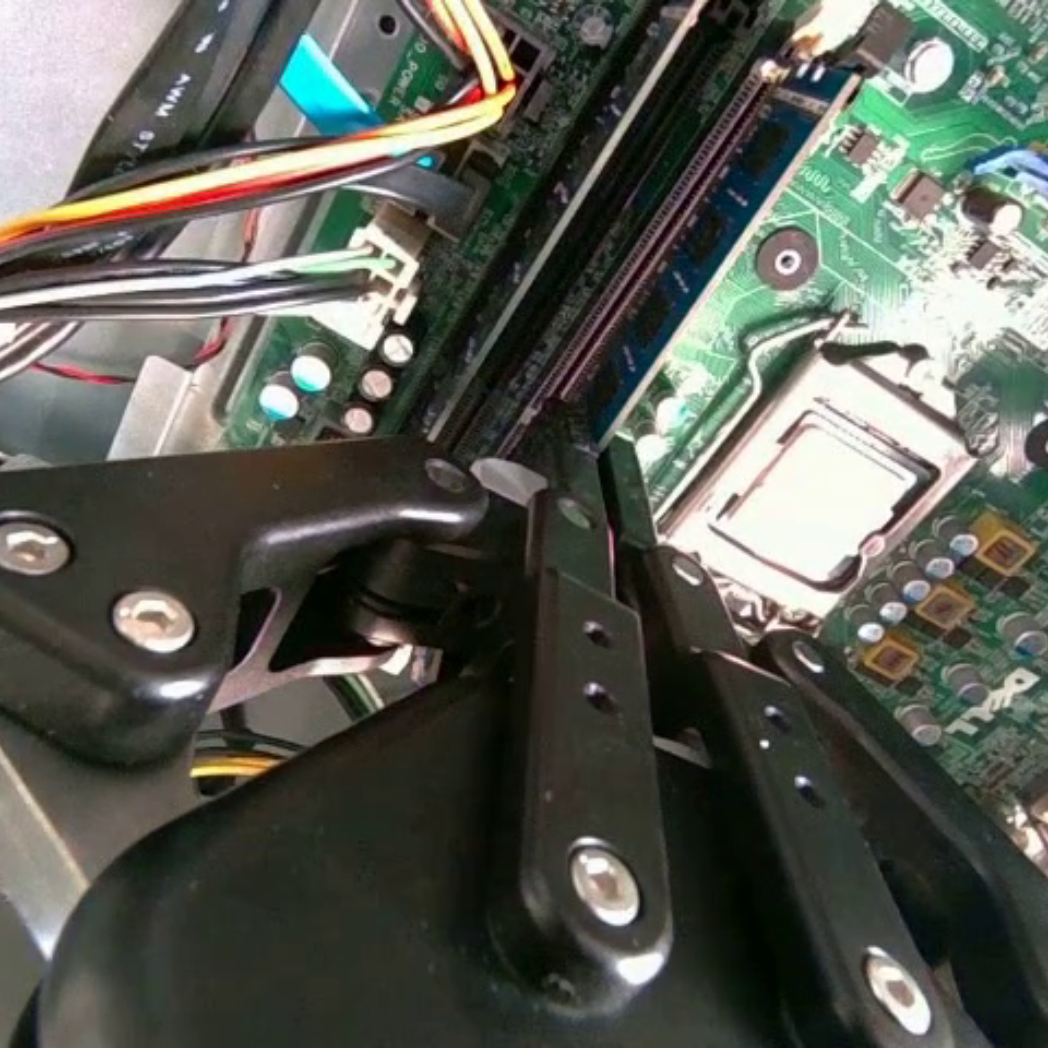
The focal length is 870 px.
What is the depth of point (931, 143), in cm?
15.4
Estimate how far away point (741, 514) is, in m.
0.190
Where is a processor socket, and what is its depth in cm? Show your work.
Position in the image: (824, 481)
Opposite edges: (727, 577), (909, 394)
Apparent span = √((909 - 727)² + (577 - 394)²) = 258 px
Real span ≈ 5.5 cm
Distance = focal length · real span / apparent span = 870 · 5.5 / 258 = 18.5 cm
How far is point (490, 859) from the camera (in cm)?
7.1
